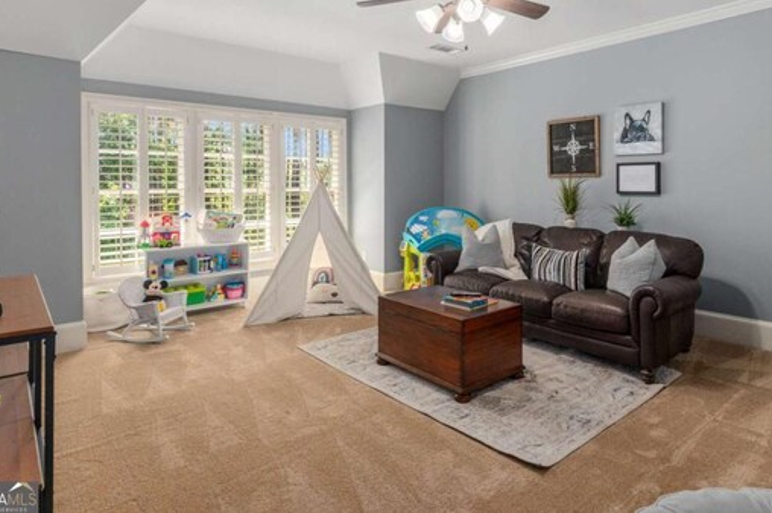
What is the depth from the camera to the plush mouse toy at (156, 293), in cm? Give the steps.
Opposite edges: (158, 279), (158, 310)
Actual span parallel to the image plane ≈ 29.0 cm
Span in the image = 310 - 279 = 31 px
Focal length ≈ 500 px
Depth = focal length · actual span / span in the image = 500 · 29.0 / 31 = 467.7 cm
